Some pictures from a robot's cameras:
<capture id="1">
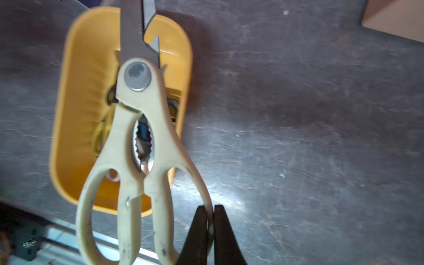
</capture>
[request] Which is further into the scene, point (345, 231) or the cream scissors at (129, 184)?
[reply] point (345, 231)
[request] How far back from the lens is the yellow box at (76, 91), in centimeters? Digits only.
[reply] 21.0
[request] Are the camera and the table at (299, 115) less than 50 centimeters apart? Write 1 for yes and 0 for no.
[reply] 1
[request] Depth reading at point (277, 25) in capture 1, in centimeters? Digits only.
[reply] 24.2
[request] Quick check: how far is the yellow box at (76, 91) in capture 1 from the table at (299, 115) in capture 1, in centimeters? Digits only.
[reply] 33.9
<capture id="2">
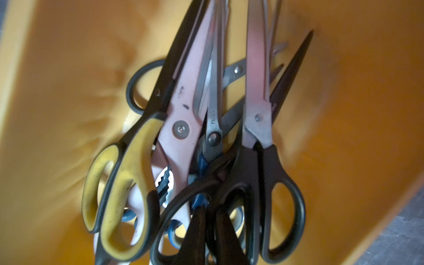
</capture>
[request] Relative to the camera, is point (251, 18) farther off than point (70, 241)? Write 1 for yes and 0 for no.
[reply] 0
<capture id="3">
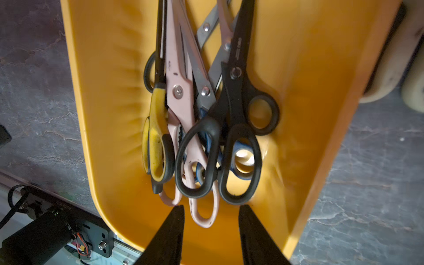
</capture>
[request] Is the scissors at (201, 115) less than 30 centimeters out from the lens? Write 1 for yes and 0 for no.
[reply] 1
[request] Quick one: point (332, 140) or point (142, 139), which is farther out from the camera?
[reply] point (142, 139)
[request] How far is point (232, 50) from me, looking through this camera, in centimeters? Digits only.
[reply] 11.6
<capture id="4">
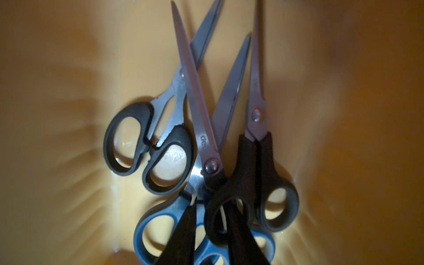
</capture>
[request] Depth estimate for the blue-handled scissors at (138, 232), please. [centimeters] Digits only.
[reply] 11.1
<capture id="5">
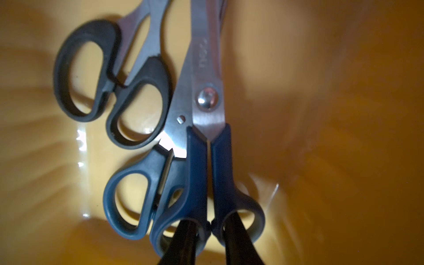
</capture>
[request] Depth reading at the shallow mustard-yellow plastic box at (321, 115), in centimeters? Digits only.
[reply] 7.7
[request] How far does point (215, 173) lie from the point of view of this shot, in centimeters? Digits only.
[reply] 7.4
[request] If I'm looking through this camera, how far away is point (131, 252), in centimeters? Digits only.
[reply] 11.6
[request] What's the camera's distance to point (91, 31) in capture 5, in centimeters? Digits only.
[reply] 7.0
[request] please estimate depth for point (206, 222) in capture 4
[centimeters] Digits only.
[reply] 8.5
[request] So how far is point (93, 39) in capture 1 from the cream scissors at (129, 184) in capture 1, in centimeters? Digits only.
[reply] 23.3
